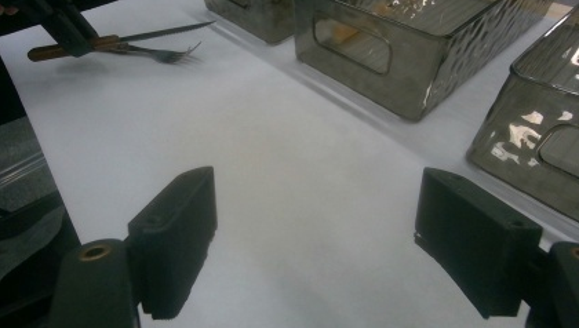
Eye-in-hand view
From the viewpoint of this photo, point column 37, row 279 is 24.3 cm away.
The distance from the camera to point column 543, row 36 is 18.2 cm.
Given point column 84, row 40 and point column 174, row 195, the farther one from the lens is point column 84, row 40.
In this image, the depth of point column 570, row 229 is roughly 18.4 cm.
